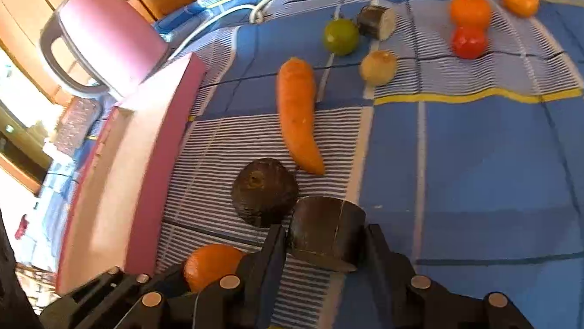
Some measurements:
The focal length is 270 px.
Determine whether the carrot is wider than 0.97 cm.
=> Yes
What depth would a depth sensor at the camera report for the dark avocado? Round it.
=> 15 cm
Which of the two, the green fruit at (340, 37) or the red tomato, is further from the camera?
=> The green fruit
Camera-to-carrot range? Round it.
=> 19 cm
